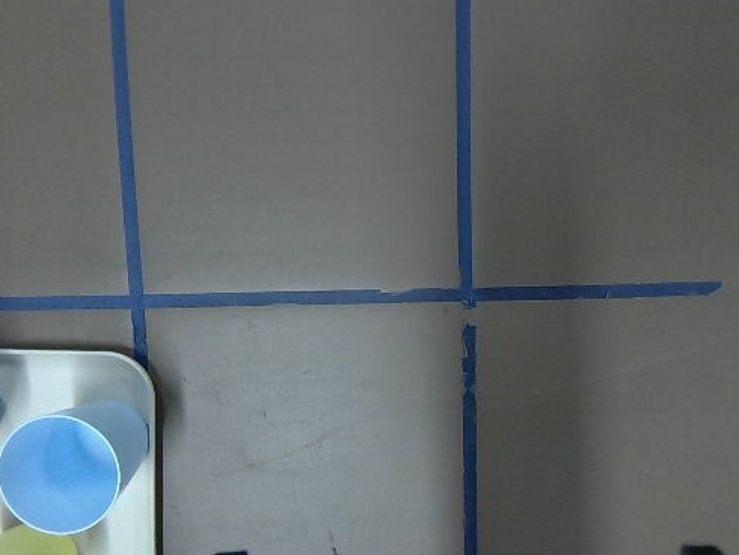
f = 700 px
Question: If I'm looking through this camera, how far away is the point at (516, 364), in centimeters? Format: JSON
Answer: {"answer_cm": 50.6}

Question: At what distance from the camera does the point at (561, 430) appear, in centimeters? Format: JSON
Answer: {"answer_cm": 50.7}

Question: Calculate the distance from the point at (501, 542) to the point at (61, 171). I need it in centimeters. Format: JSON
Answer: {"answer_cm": 41.9}

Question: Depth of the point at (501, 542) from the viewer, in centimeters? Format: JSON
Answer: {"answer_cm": 51.4}

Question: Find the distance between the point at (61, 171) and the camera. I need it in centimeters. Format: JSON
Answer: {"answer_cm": 51.1}

